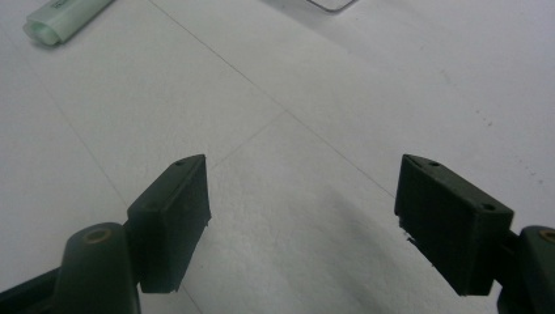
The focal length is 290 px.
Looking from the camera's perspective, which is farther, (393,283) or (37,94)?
(37,94)

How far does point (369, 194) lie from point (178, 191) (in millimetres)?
93

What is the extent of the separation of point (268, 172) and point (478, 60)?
0.490 feet

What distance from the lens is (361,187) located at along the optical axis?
13.6cm

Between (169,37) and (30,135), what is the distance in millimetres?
100

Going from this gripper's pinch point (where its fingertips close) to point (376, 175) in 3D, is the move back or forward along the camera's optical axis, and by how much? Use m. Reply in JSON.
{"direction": "forward", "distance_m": 0.027}

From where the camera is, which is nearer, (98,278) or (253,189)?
(98,278)

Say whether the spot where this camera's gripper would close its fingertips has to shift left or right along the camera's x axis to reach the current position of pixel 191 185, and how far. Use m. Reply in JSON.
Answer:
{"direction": "left", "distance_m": 0.033}

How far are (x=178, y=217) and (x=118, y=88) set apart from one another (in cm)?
13.4

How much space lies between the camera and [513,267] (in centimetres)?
6.3

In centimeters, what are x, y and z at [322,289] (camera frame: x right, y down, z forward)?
(1.9, 5.4, 11.5)

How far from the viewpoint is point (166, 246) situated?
65 mm

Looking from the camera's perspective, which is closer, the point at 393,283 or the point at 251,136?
the point at 393,283

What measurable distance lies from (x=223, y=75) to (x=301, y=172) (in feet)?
0.262

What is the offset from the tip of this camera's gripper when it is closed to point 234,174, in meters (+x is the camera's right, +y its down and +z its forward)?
(-0.030, 0.002, 0.028)

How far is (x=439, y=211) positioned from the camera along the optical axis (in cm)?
7.7

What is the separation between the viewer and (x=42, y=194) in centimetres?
13.8

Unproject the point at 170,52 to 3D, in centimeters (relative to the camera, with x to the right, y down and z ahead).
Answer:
(-6.9, -6.7, 18.4)

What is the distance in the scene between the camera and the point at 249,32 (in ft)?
0.631

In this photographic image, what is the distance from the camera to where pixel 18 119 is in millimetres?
161

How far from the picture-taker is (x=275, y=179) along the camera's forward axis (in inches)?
5.47

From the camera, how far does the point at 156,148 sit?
5.89 inches

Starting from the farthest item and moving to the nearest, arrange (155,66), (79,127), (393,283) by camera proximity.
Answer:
(155,66) → (79,127) → (393,283)

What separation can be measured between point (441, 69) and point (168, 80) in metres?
0.166

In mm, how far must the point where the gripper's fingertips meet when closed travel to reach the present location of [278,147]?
38

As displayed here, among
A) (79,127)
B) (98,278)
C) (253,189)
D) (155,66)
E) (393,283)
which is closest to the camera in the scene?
(98,278)

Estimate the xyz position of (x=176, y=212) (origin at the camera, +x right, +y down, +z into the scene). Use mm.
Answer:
(-25, 14, 70)
